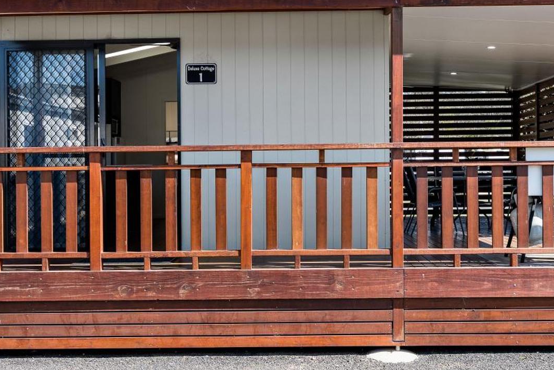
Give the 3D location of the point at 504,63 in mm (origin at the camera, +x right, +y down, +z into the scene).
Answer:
(2432, -1300, 7359)

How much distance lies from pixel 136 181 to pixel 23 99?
275 cm

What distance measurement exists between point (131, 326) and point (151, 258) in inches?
18.9

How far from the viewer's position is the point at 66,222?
15.8 feet

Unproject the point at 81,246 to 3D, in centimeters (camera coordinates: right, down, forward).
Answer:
(-163, 51, 587)

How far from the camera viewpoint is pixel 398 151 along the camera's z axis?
15.3 ft

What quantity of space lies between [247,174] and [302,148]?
0.45 meters

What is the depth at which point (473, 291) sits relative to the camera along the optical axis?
4536 millimetres

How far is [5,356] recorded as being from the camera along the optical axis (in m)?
4.84

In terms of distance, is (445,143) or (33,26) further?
(33,26)

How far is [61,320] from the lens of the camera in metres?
4.73

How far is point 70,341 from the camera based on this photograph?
4740mm

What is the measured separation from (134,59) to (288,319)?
10.6 ft

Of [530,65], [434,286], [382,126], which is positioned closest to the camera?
[434,286]

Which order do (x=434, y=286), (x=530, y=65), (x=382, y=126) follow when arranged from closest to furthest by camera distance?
(x=434, y=286) → (x=382, y=126) → (x=530, y=65)

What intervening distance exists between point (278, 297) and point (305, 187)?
4.75 ft

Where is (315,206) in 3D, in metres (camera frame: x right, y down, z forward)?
(0.31, 0.17, 5.56)

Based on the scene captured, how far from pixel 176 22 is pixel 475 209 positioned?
2935 mm

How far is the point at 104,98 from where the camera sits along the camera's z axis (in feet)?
19.0

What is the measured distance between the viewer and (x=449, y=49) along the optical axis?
6.60 meters

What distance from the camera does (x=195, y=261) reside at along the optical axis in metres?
4.65

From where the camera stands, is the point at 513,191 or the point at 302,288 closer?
the point at 302,288

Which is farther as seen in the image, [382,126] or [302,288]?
[382,126]
